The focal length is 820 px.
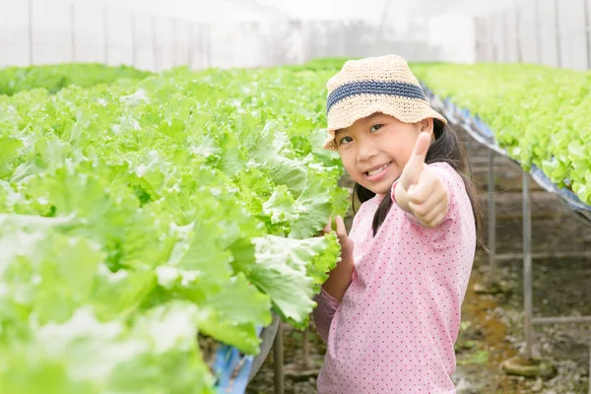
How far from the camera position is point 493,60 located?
1551 inches

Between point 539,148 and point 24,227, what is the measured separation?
495cm

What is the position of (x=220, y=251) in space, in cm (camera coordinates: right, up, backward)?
(-16, -12, -175)

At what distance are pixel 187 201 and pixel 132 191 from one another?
17 cm

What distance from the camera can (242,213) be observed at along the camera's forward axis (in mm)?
2092

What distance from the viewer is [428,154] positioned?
3.18 m

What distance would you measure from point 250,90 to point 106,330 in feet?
25.1

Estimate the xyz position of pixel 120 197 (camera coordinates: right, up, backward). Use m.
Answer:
(-0.41, 0.00, -1.94)

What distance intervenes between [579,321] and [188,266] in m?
7.34

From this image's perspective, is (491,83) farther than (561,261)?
Yes

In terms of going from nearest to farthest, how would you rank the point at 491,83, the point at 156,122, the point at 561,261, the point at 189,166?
the point at 189,166 < the point at 156,122 < the point at 561,261 < the point at 491,83

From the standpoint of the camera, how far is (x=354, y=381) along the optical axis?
296 cm

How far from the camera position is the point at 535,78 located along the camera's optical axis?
44.0 feet

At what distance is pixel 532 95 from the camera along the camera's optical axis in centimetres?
959

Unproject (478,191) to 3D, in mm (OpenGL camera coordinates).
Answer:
(703, 21, -3172)

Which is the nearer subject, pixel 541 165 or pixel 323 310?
pixel 323 310

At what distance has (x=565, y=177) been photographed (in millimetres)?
5160

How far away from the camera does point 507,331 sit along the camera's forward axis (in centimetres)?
838

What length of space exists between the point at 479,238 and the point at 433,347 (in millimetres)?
621

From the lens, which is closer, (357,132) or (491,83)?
(357,132)

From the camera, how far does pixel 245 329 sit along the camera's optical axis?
174 centimetres

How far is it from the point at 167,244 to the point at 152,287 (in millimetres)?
189

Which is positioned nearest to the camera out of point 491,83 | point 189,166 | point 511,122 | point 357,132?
point 189,166
